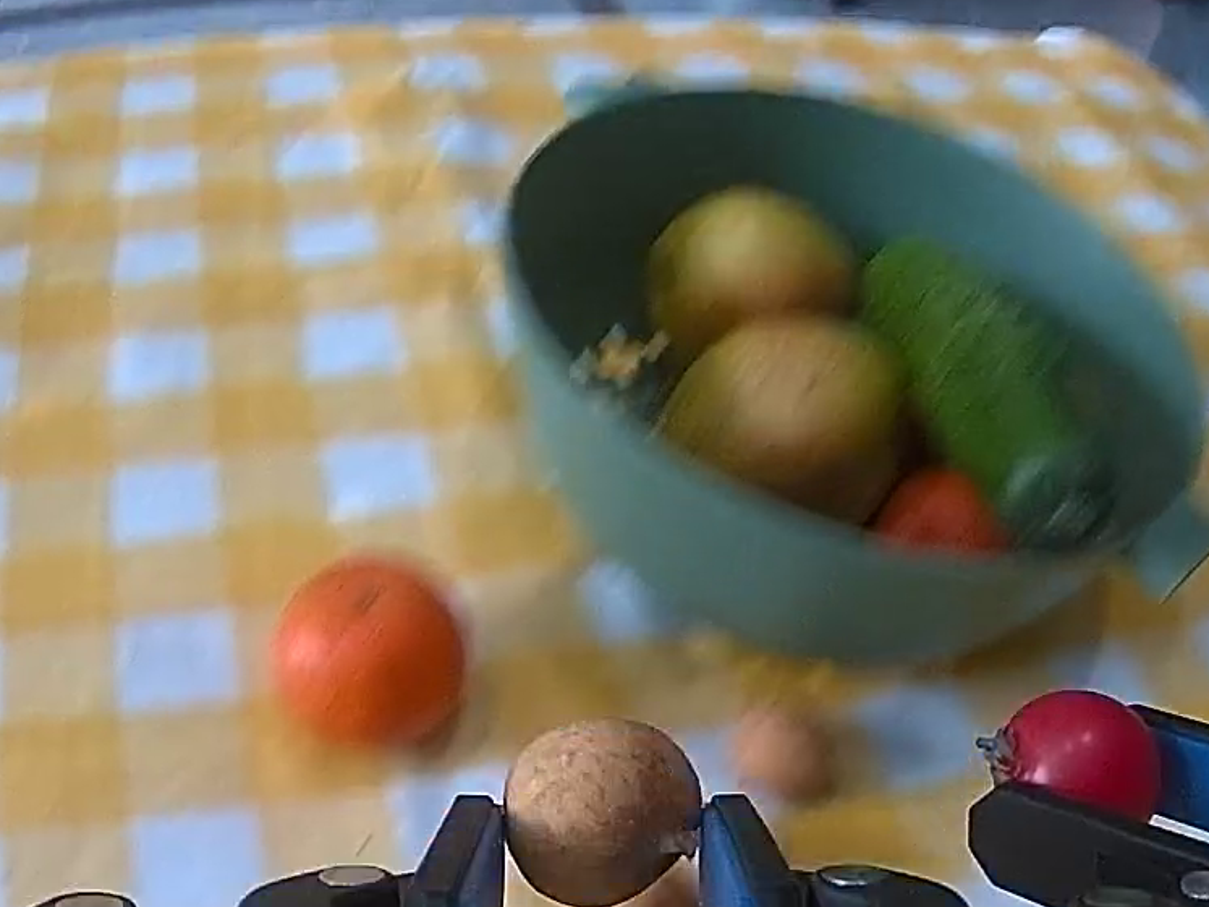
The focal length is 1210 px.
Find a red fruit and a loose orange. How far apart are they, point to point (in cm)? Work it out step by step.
Red fruit: pixel (1083, 740), depth ≈ 18.4 cm
Loose orange: pixel (364, 650), depth ≈ 26.6 cm
Offset across the image ≈ 13.2 cm
Depth offset = 26.6 − 18.4 = 8.2 cm
Straight-line distance = √(offset across the image² + depth offset²) = √(13.2² + 8.2²) = 15.5 cm
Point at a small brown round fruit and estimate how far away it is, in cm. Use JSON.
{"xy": [604, 810], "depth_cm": 14.6}
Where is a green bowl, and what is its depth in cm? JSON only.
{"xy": [769, 575], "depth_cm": 26.3}
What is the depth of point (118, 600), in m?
0.303
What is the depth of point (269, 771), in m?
0.280
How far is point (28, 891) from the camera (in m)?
0.248
